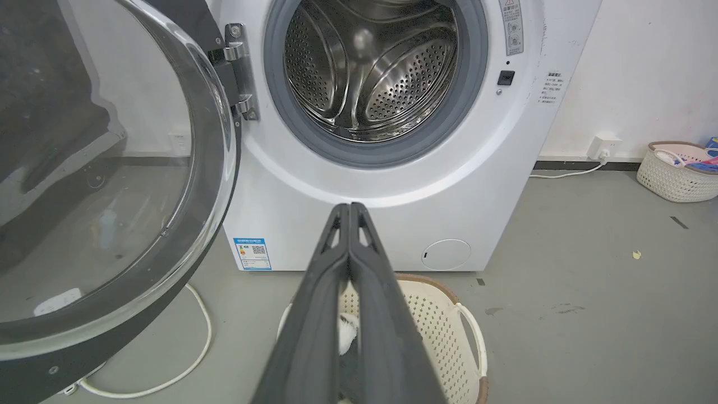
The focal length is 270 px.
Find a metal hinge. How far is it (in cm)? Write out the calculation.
Pixel: (235, 32)
Edge pixels: (231, 23), (247, 119)
Span in the image = sqrt((247 - 231)**2 + (119 - 23)**2) = 97 px
True span ~ 13.8 cm
Distance from the camera = focal length * true span / span in the image = 270 * 13.8 / 97 = 38.4 cm
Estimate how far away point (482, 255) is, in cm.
63.8
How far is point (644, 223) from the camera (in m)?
0.86
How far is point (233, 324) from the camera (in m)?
0.58
